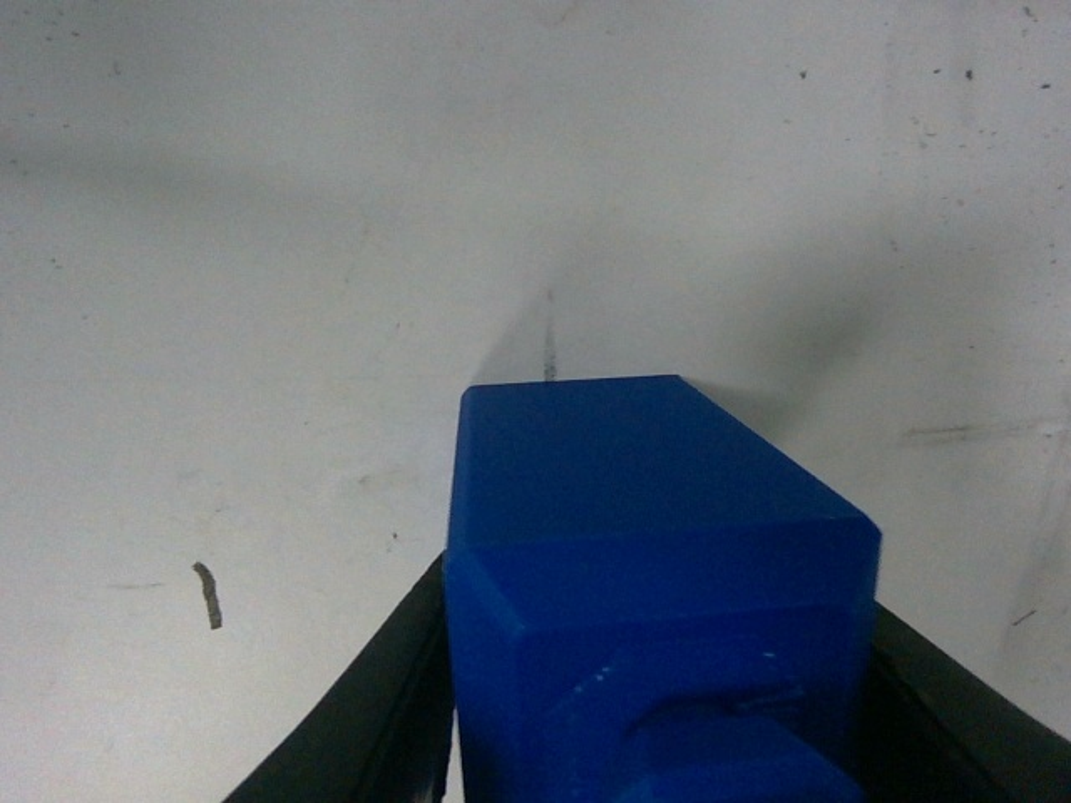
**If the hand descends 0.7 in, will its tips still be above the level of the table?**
yes

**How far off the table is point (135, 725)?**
0.0 in

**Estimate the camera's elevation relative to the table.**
5.2 in

